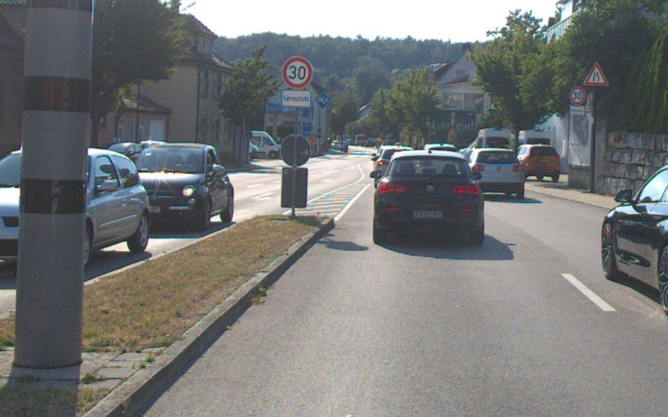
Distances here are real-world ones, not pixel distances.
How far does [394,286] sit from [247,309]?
2468 millimetres

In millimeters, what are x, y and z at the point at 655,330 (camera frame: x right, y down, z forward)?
(2746, 997, 9195)

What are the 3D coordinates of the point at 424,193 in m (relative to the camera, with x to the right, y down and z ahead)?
(1.36, -0.21, 16.33)

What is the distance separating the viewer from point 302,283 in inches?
482

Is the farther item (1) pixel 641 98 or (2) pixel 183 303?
(1) pixel 641 98

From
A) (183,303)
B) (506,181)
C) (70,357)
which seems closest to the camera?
(70,357)

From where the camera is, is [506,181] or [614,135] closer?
[506,181]

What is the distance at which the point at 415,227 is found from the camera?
53.5 ft

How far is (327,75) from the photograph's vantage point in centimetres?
2119

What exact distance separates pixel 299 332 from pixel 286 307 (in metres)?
1.42

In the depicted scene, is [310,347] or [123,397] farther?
[310,347]

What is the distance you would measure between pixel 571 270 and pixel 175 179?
8.61 m

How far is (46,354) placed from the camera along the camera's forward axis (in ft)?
22.6

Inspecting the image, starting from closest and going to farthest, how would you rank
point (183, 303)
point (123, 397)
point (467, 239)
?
point (123, 397) < point (183, 303) < point (467, 239)

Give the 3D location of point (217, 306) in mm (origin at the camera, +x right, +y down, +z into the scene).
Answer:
(-1003, 798, 9626)

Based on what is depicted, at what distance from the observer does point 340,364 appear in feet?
25.6

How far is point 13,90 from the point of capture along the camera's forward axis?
1810 inches

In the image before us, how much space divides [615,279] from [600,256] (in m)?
2.80

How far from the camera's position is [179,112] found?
71900 mm

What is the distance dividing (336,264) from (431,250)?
2.61m

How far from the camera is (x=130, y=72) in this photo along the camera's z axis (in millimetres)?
44926

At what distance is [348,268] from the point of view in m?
14.0

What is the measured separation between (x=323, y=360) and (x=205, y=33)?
230ft
